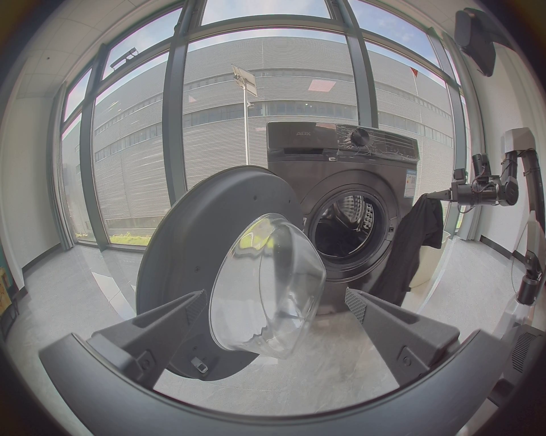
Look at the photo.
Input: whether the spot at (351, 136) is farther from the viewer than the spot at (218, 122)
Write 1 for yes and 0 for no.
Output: 0
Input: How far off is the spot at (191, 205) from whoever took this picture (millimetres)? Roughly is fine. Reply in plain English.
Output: The spot at (191, 205) sits 148 mm from the camera.
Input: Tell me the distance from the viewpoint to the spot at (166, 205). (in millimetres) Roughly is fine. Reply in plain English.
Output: The spot at (166, 205) sits 1077 mm from the camera.
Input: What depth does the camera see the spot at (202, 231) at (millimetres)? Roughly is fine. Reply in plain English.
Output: The distance between the lens and the spot at (202, 231) is 155 mm.
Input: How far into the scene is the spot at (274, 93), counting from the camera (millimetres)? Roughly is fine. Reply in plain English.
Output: In camera coordinates, the spot at (274, 93) has a depth of 884 mm.
